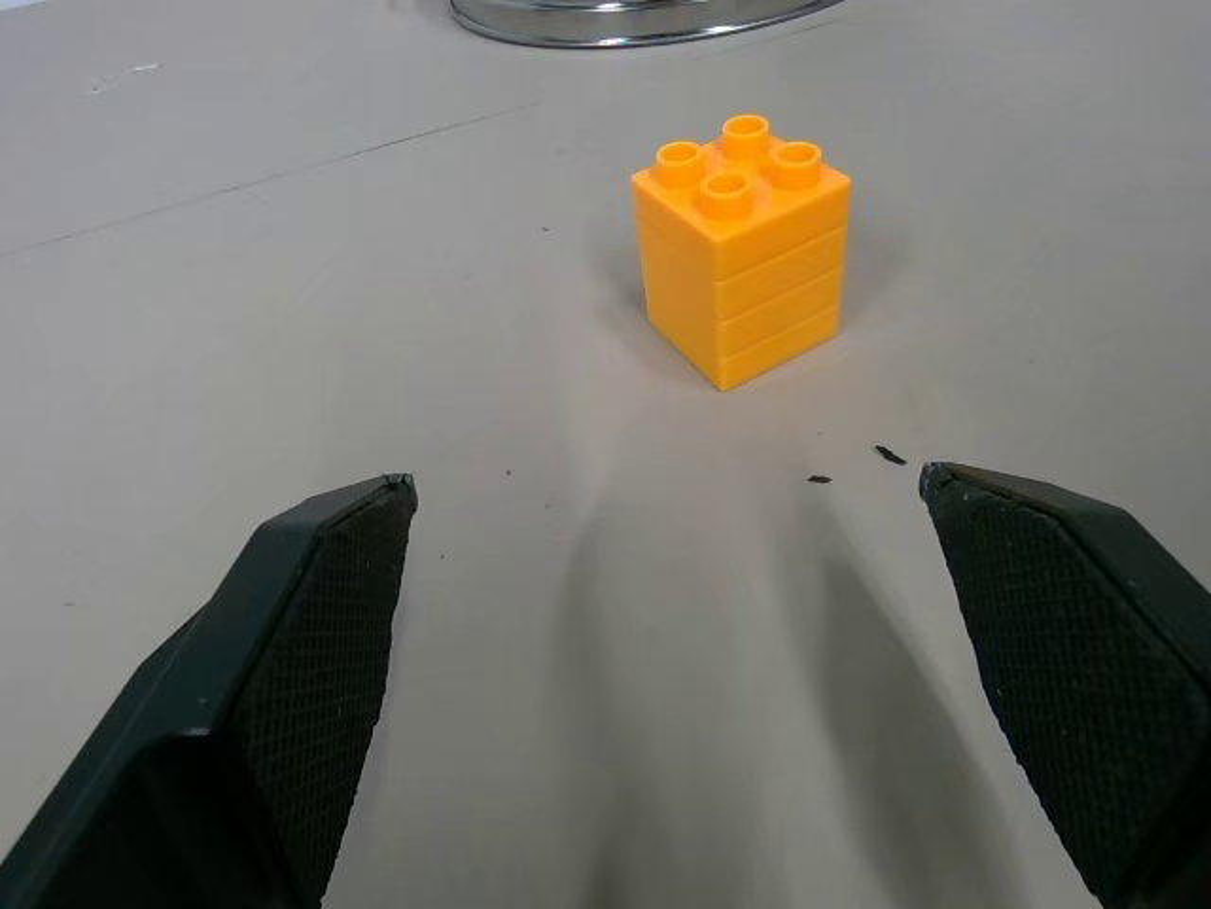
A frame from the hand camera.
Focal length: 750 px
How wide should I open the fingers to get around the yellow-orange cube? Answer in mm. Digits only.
42

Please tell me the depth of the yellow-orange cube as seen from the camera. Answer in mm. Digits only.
138

